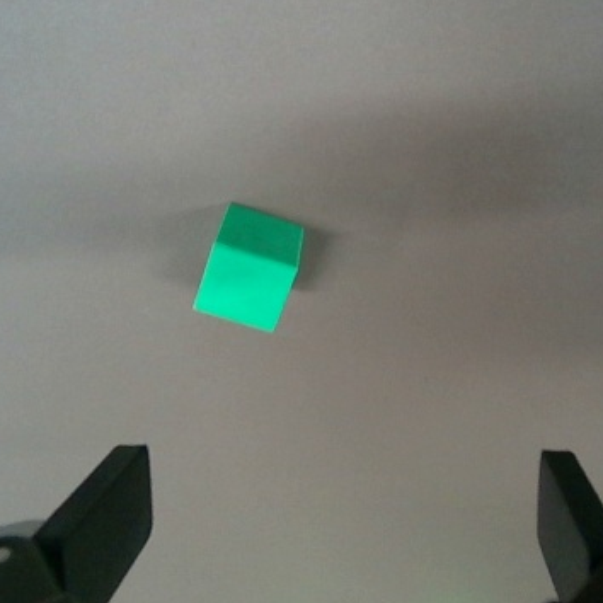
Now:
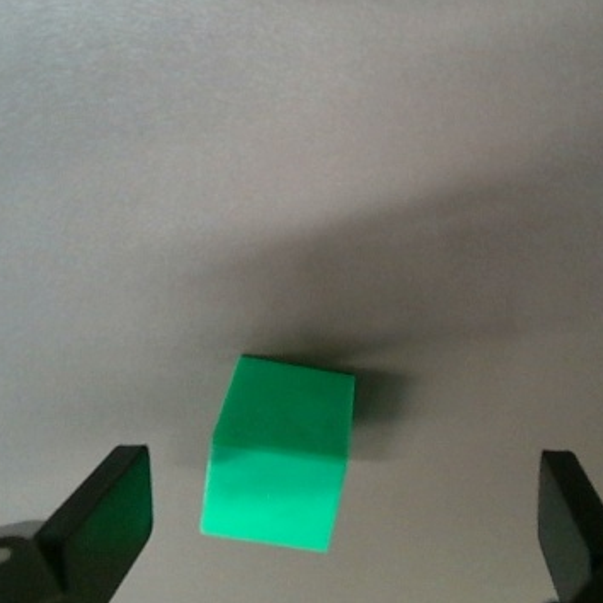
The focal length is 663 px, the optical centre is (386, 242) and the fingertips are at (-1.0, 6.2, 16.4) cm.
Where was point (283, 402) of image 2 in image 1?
[258, 233]
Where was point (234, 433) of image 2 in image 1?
[227, 245]
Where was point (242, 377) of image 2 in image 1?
[231, 215]
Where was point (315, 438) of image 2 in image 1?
[278, 254]
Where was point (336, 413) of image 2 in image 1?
[292, 243]
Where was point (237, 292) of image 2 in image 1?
[239, 158]
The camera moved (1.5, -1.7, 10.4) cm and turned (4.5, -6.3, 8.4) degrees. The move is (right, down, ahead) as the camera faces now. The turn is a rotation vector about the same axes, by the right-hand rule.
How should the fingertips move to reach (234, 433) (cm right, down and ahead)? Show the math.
Match in image 1: (227, 245)
Lens distortion: small
Without the rotation = (227, 245) rotated by (-4.5, 6.3, -8.4) degrees = (308, 314)
Disparity in y = 314 - 433 = -119 px
Pixels from centre = 314 - 242 = 72 px
Depth = (focal length * move down - pixels from centre * move ahead) / disparity = (663 * (-1.7) - 72 * 10.4) / (-119) = (-1127.1 - 748.8) / (-119) = -1875.9 / (-119) = 15.8 cm
Right of the camera = (x - centre x) * depth / focal length = (234 - 386) * 15.8 / 663 = -3.6 cm
Down from the camera = (y - centre y) * depth / focal length = (433 - 242) * 15.8 / 663 = 4.6 cm
From the fingertips = (right, down, depth) - fingertips = (-3.6, 4.6, 15.8) - (-1.0, 6.2, 16.4) = (-2.6, -1.6, -0.6) cm
Between the fingers? maybe
